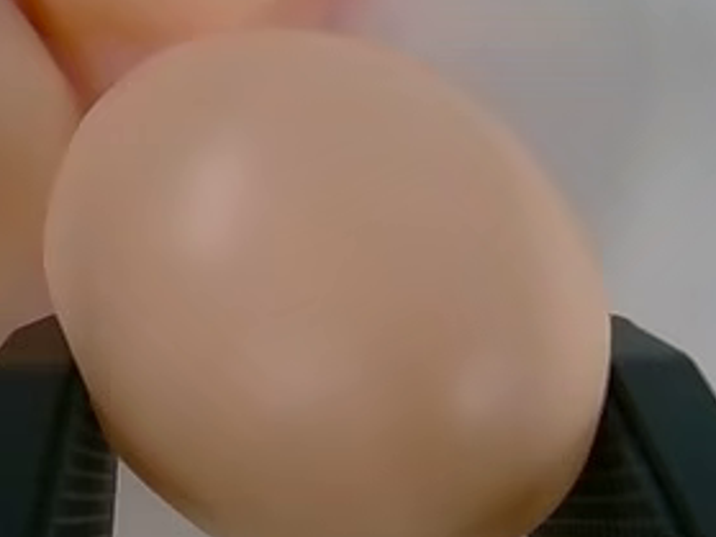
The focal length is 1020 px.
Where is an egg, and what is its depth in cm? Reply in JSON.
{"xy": [329, 296], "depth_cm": 7.0}
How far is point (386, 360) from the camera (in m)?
0.07
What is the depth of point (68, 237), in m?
0.08
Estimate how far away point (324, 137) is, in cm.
7.5
